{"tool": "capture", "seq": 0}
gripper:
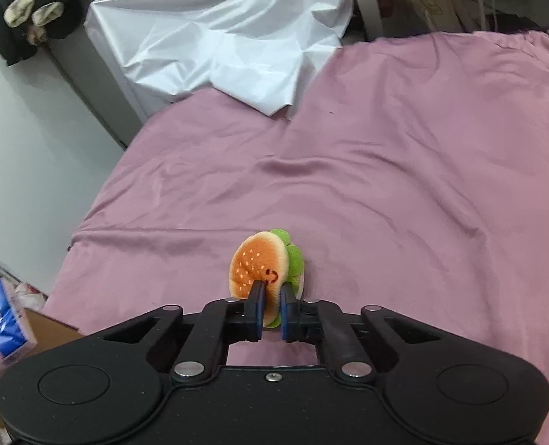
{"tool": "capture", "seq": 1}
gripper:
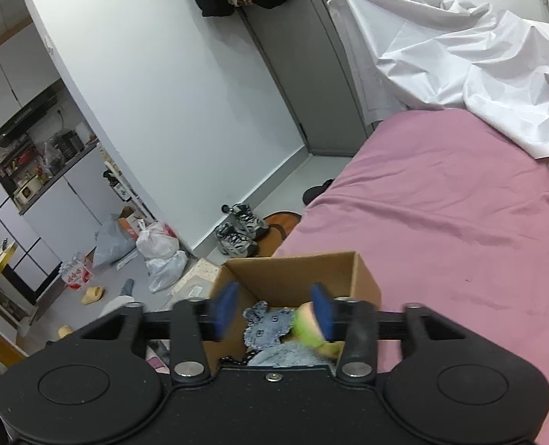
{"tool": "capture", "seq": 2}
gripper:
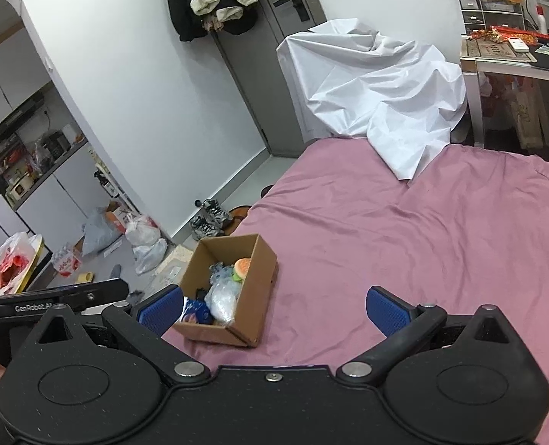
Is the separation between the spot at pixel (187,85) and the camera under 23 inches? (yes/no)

no

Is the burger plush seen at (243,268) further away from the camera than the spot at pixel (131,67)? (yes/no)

no

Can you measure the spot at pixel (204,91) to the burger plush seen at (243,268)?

about 55.8 inches

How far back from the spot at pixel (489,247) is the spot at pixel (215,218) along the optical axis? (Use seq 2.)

about 46.7 inches

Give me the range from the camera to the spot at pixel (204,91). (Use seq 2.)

about 62.4 inches

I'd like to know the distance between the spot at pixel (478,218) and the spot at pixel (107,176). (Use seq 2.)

about 71.3 inches

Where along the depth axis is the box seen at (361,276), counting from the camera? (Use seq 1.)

about 9.3 inches

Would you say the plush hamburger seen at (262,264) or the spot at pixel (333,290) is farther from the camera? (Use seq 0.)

the spot at pixel (333,290)

